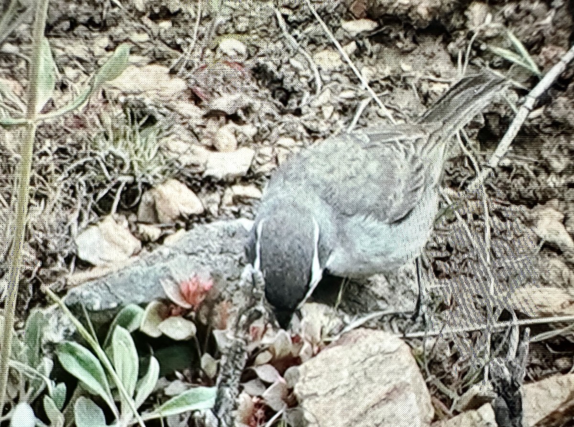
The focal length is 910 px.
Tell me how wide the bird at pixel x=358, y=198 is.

6.4 centimeters

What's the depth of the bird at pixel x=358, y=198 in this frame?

39.8 centimeters

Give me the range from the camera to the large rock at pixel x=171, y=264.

37.9 centimeters

